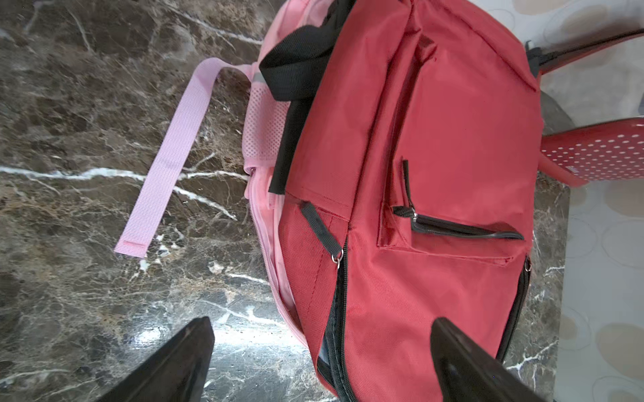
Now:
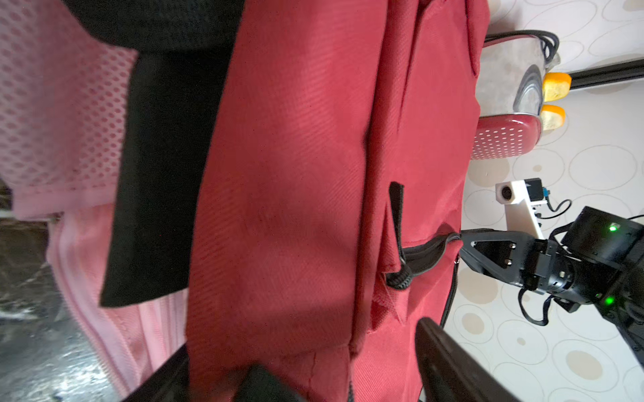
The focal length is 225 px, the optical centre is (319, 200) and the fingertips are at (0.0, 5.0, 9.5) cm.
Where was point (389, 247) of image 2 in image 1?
[394, 192]
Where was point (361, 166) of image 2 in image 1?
[362, 143]
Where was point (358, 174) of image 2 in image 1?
[360, 147]
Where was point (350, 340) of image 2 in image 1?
[349, 219]
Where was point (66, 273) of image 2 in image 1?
[252, 196]
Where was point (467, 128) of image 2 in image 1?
[524, 135]
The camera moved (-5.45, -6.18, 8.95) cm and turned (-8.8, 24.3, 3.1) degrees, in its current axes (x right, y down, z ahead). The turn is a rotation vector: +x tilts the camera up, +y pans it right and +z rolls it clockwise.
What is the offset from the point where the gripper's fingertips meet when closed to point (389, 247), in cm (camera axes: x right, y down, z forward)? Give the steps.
Same point in image 1: (394, 192)
Lens distortion: small
With the camera's turn undone = (394, 192) rotated by (8.8, -24.3, -3.1) degrees = (295, 156)
Parallax in x = 295 − 389 = -94 px
Pixels from centre = 295 − 319 = -24 px
Depth = (focal length × move right − pixels from centre × move ahead) / parallax = (225 × (-5.45) − (-24) × 8.95) / (-94) = (-1226.25 − (-214.8)) / (-94) = -1011.45 / (-94) = 10.8 cm
Right of the camera ≈ 3.4 cm
Down from the camera ≈ 2.1 cm
From the fingertips = (right, down, depth) − fingertips = (3.4, 2.1, 10.8) − (0.0, 5.0, 9.5) = (3.4, -2.9, 1.3) cm
Between the fingers? no
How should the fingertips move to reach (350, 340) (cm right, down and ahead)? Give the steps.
Same point in image 1: (349, 219)
Lens distortion: small
With the camera's turn undone = (349, 219) rotated by (8.8, -24.3, -3.1) degrees = (251, 185)
Parallax in y = 185 − 340 = -155 px
Pixels from centre = 185 − 200 = -15 px
Depth = (focal length × move down − pixels from centre × move ahead) / parallax = (225 × (-6.18) − (-15) × 8.95) / (-155) = (-1390.5 − (-134.25)) / (-155) = -1256.25 / (-155) = 8.1 cm
Right of the camera ≈ 1.1 cm
Down from the camera ≈ 4.8 cm
From the fingertips = (right, down, depth) − fingertips = (1.1, 4.8, 8.1) − (0.0, 5.0, 9.5) = (1.1, -0.2, -1.4) cm
Between the fingers? yes
